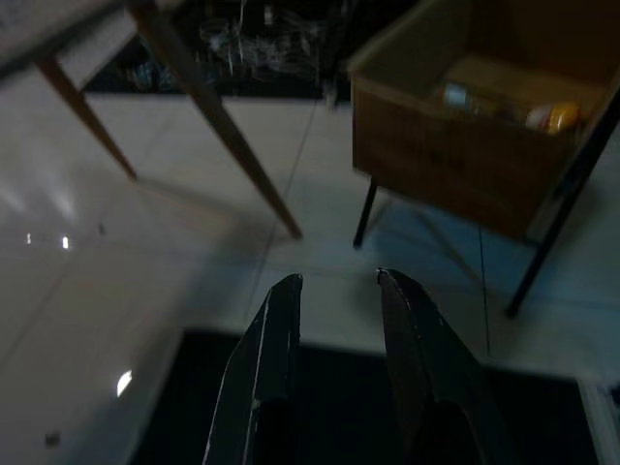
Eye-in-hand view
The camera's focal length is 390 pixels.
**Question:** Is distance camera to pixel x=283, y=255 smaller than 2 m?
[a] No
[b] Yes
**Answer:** [b] Yes

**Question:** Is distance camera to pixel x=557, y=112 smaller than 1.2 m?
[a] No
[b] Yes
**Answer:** [b] Yes

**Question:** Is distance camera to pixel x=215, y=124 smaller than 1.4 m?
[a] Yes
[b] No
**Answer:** [a] Yes

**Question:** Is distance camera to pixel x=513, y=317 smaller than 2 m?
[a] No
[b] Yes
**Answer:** [b] Yes

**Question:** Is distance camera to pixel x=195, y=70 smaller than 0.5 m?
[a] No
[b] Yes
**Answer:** [a] No

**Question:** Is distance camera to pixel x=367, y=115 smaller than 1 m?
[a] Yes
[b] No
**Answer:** [a] Yes

